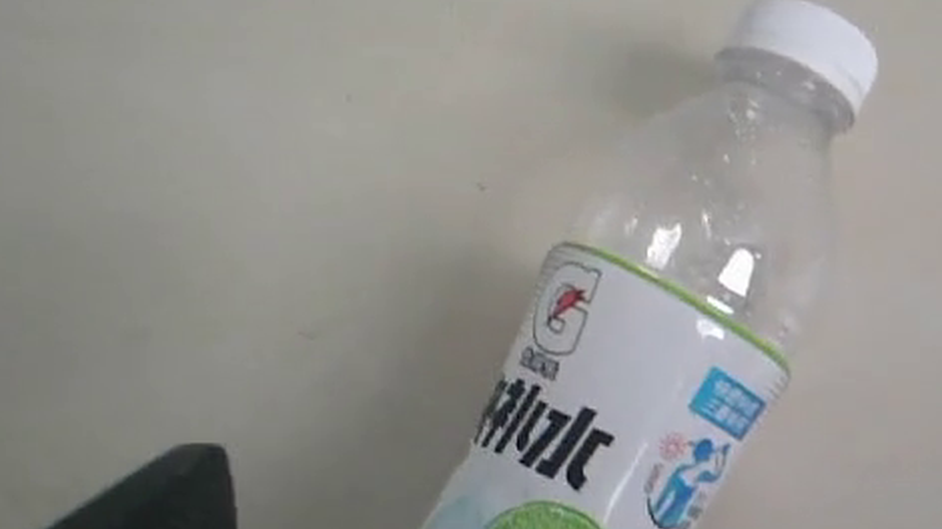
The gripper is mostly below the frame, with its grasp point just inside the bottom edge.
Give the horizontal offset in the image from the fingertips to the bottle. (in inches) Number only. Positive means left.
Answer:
-0.5
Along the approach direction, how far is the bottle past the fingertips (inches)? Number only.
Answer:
4.1
